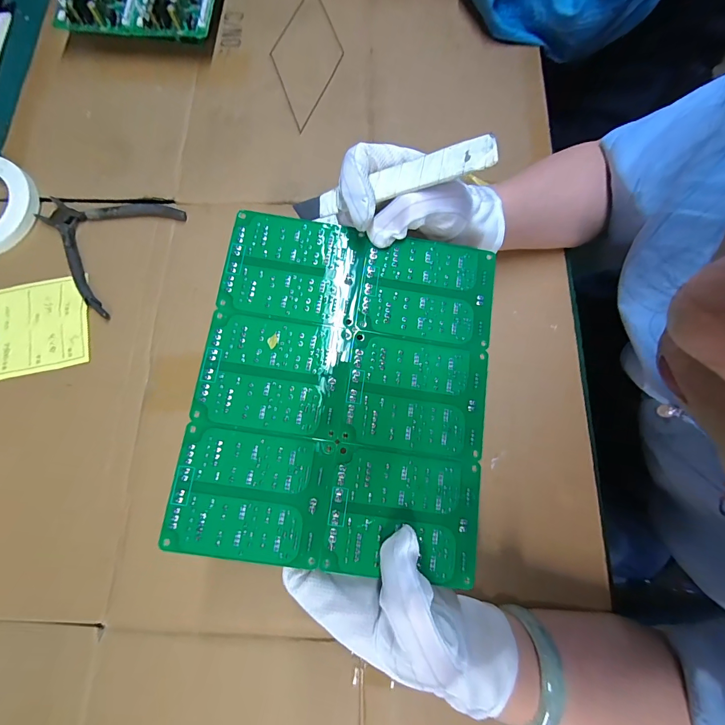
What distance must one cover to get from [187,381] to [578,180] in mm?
394

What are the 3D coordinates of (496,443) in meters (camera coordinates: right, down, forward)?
(0.118, 0.072, 0.314)

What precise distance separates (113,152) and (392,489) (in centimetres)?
46.1

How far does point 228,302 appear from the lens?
0.223 m

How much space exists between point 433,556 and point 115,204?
0.446m

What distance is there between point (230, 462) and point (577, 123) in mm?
681

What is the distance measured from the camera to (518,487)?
12.17 inches

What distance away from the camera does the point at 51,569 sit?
11.96 inches

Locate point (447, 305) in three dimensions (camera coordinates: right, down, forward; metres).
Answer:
(0.056, -0.038, 0.234)

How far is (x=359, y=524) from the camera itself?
0.671ft

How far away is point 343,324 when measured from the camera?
0.737 feet

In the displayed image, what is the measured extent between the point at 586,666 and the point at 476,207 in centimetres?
31.4

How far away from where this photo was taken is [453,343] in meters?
0.229

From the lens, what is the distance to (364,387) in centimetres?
21.9

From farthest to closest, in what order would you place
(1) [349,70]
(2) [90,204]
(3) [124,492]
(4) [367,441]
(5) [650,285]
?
(1) [349,70]
(2) [90,204]
(3) [124,492]
(5) [650,285]
(4) [367,441]

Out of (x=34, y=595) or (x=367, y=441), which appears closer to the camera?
(x=367, y=441)

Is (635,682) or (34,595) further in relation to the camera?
(34,595)

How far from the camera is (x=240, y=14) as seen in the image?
432mm

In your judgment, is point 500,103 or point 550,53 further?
point 500,103

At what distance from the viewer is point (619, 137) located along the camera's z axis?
0.310 meters

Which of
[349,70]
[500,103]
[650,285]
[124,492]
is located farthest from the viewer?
[500,103]

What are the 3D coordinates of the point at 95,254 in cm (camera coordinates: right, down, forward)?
(-27.6, -11.1, 36.2)

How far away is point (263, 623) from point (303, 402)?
0.706ft
